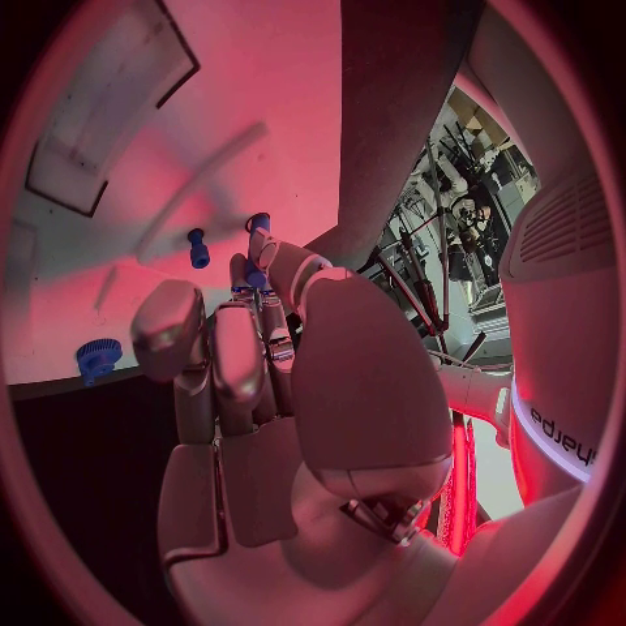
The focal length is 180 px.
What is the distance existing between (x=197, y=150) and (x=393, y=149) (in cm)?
18.3

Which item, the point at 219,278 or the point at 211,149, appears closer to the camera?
the point at 211,149

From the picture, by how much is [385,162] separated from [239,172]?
0.162 meters

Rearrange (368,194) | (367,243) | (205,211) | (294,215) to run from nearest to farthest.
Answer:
(205,211) < (294,215) < (368,194) < (367,243)

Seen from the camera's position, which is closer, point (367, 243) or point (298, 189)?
point (298, 189)

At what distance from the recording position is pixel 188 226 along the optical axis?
0.095m

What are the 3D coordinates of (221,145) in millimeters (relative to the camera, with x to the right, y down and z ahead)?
(-46, -70, 69)

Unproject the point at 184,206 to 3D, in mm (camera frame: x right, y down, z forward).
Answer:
(-75, -51, 83)

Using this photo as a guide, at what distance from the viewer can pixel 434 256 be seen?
2333mm

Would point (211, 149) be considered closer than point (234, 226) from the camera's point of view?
Yes

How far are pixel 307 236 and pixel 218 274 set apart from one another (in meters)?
0.112

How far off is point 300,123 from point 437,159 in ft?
9.488

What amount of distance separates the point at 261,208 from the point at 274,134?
0.166 ft

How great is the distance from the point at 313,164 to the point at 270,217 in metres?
0.051

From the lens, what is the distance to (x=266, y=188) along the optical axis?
0.370 ft

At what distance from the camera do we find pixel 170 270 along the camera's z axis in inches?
4.56

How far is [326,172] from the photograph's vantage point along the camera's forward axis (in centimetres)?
13.4

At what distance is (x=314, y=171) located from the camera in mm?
126

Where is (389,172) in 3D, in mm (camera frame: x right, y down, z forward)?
(102, -140, 181)

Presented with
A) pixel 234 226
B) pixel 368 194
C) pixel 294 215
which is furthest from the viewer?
pixel 368 194

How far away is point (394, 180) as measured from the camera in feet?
0.667

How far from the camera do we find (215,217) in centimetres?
10.4

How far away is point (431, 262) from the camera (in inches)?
93.14
